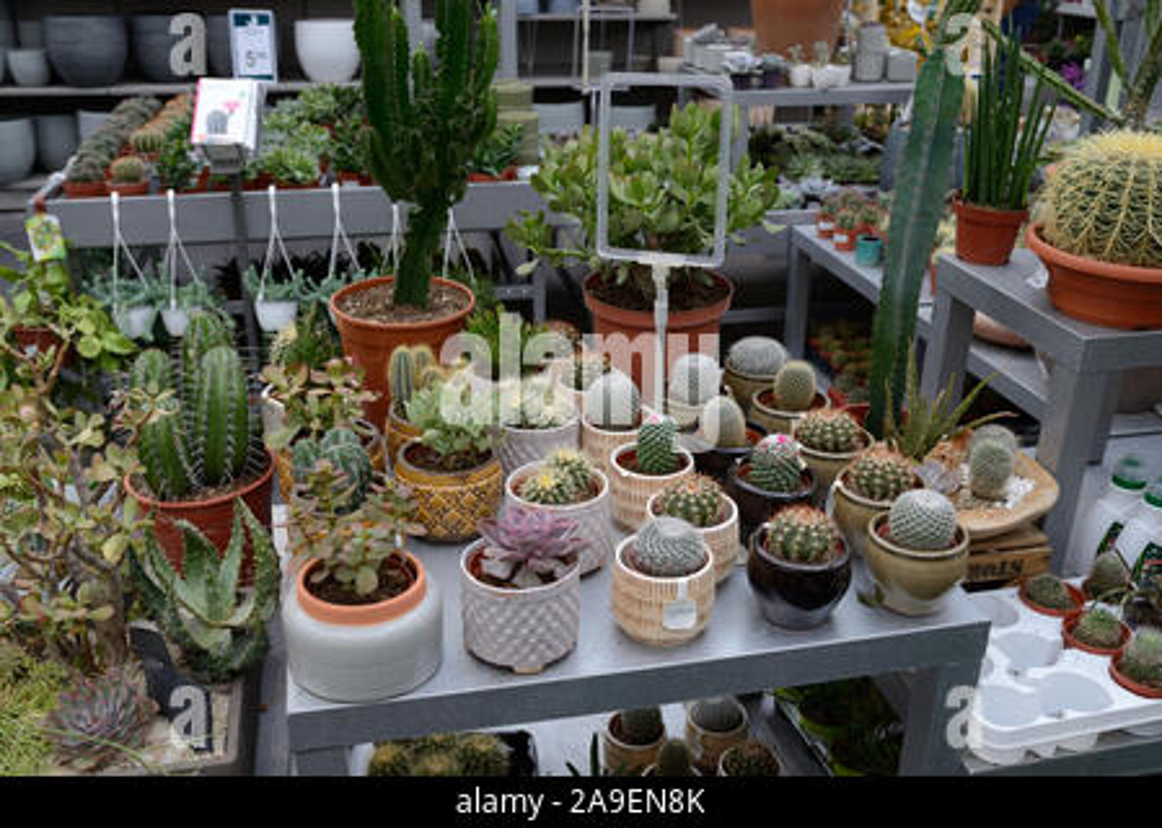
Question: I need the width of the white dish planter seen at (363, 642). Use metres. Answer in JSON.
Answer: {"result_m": 0.17}

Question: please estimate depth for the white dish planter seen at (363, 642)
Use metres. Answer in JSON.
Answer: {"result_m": 1.87}

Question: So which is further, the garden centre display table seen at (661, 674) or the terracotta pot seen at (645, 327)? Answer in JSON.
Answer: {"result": "terracotta pot"}

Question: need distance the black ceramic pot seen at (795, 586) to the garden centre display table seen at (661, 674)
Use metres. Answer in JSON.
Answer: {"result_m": 0.20}

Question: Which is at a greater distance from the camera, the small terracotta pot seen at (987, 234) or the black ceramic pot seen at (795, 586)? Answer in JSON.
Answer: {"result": "small terracotta pot"}

